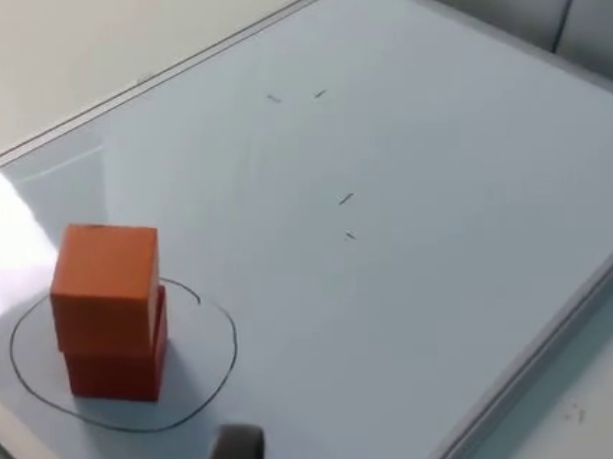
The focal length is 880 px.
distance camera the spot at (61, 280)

roughly 430mm

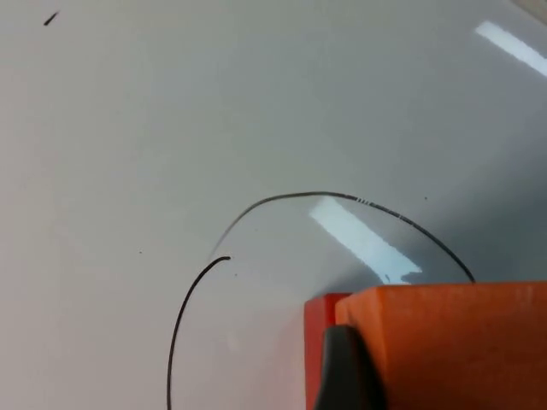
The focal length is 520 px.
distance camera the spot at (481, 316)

roughly 103mm

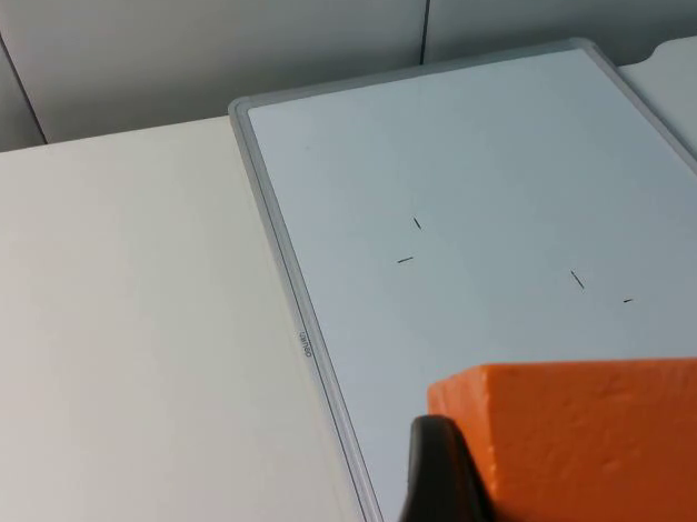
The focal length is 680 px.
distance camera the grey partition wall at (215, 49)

roughly 662mm

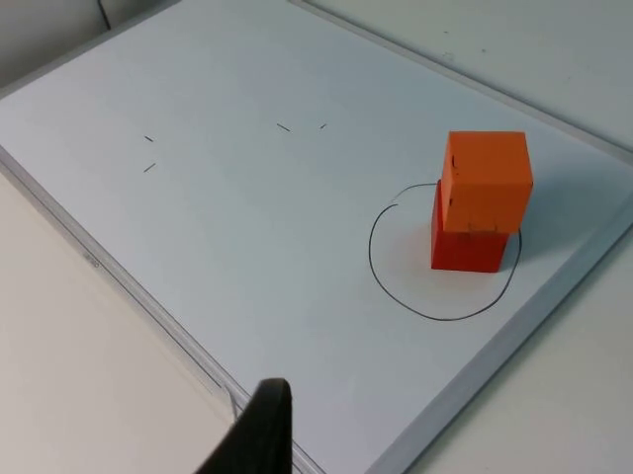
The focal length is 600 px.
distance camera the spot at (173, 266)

roughly 496mm

